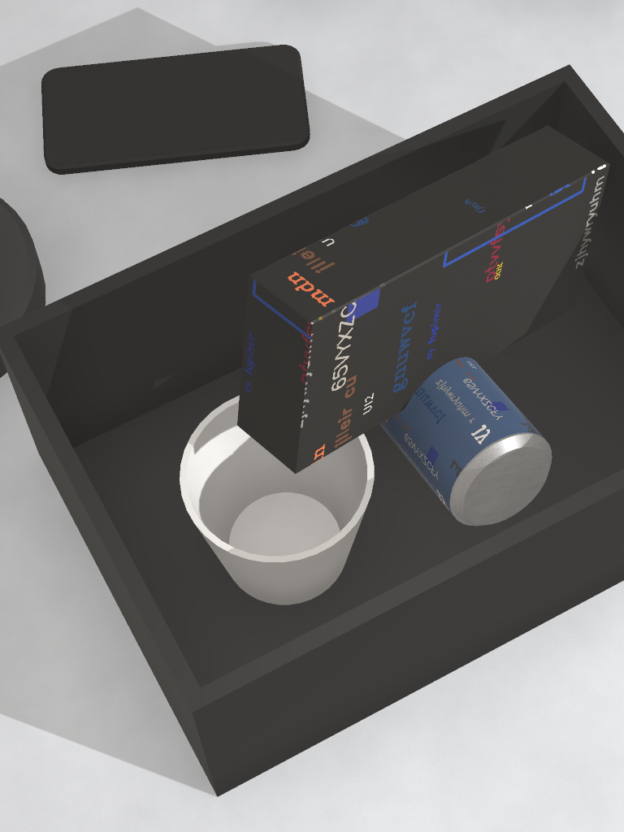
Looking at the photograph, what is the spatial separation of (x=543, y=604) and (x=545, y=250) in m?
0.162

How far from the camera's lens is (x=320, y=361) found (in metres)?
0.709

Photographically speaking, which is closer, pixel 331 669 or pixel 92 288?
pixel 331 669

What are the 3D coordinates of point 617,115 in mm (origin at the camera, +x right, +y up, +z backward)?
(169, 166, -957)

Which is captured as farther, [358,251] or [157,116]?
[157,116]

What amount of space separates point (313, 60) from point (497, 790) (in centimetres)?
43.0

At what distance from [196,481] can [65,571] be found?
0.099 meters

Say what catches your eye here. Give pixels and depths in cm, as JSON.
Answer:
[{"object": "phone", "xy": [174, 110], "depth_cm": 96.0}]

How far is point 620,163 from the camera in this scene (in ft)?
2.638

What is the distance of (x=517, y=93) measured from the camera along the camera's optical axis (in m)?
0.817

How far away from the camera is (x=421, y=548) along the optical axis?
836mm

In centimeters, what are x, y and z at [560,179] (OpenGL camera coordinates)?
(11.1, 10.6, -77.5)

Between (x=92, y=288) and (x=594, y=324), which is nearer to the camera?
(x=92, y=288)

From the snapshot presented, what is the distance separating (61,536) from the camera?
849mm

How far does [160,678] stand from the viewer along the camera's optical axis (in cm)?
77.5

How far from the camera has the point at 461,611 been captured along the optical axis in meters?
0.744

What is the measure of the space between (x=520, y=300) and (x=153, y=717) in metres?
0.257

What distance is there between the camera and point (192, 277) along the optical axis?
797mm
